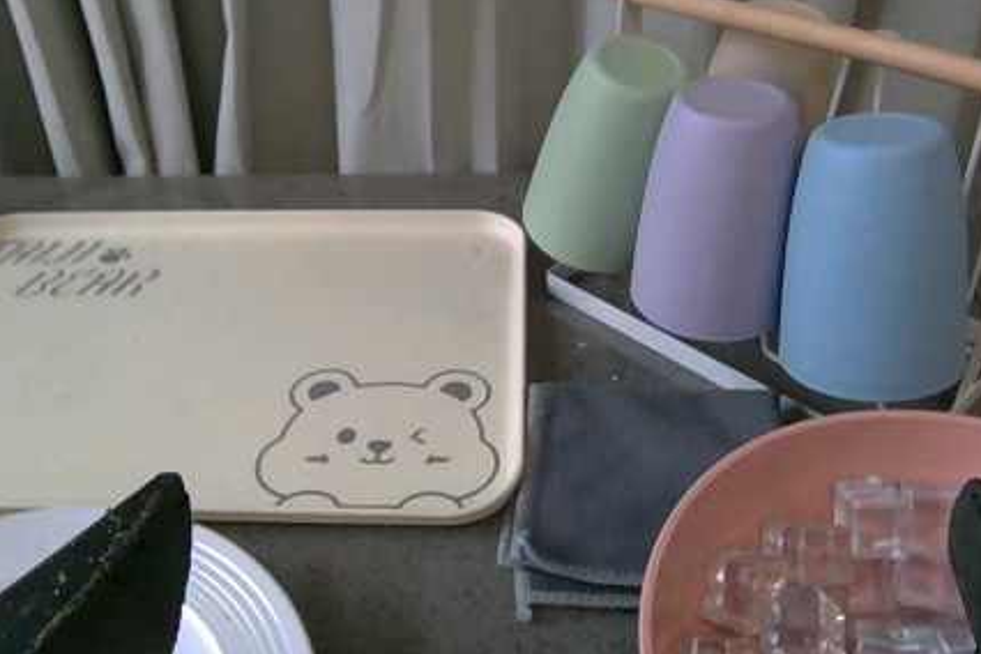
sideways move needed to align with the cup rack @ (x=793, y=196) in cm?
right by 11.6

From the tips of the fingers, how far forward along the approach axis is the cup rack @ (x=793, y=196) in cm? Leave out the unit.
27.8

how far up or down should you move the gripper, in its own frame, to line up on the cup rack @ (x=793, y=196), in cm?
down by 8.6

